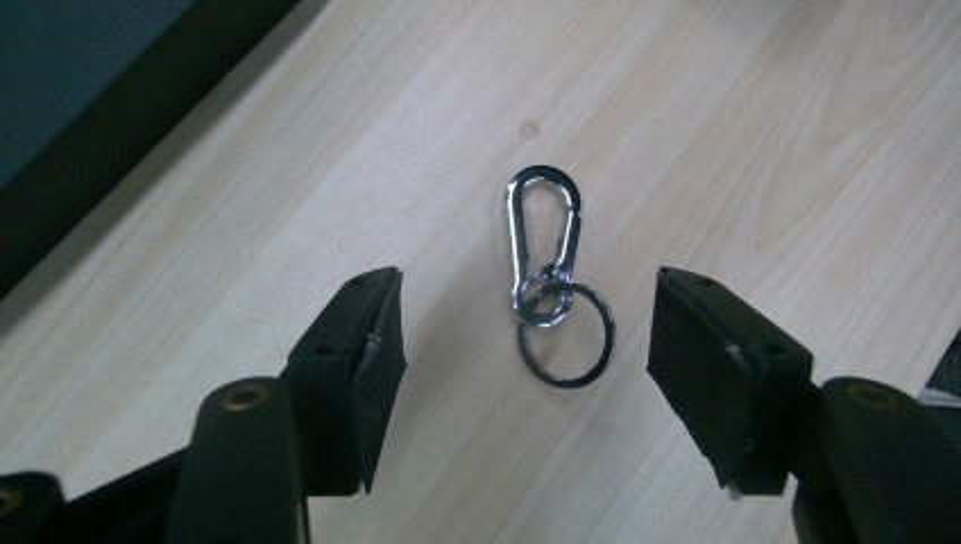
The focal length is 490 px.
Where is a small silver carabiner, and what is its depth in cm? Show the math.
Pixel: (556, 273)
Edges: (542, 166), (542, 327)
Apparent span = 327 - 166 = 161 px
Actual span ≈ 4.9 cm
Distance = focal length × actual span / apparent span = 490 × 4.9 / 161 = 14.9 cm
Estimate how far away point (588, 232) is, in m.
0.154
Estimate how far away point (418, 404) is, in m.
0.144
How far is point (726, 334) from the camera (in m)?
0.077
